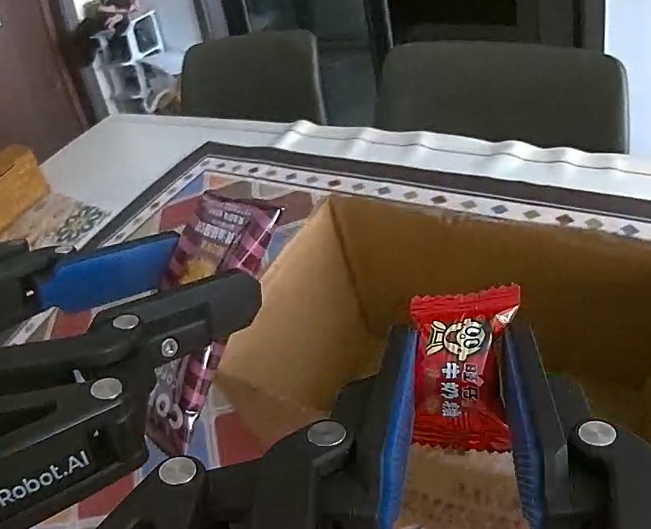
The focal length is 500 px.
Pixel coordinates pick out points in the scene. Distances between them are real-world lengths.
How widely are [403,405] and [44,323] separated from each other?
2.004 feet

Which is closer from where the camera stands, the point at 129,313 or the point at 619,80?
the point at 129,313

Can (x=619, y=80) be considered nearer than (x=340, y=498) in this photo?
No

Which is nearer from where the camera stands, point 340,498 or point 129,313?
point 340,498

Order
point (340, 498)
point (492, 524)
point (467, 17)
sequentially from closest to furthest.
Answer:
point (340, 498) → point (492, 524) → point (467, 17)

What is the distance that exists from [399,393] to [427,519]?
0.21m

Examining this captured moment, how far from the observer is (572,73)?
1.808ft

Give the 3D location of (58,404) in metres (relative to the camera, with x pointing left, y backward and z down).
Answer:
(0.052, -0.082, 0.027)

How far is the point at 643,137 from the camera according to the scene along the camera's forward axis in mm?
1146

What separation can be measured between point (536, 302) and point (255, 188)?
463mm

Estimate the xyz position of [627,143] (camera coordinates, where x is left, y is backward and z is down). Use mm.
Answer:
(-385, -545, -153)

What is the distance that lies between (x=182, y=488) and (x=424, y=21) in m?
3.62

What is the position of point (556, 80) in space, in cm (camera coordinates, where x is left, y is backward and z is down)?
(-29.5, -56.6, -24.0)

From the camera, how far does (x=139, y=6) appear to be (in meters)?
1.95

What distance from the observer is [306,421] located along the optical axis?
0.22m

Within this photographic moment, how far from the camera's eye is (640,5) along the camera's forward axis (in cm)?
92.1

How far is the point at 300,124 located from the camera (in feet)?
2.60

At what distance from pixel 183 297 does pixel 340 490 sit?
0.239ft

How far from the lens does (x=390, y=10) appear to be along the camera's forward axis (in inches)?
58.60

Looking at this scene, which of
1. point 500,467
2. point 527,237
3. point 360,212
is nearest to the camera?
point 500,467

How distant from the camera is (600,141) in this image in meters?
0.56

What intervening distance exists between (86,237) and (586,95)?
73.7 centimetres

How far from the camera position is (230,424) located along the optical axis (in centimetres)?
39.8
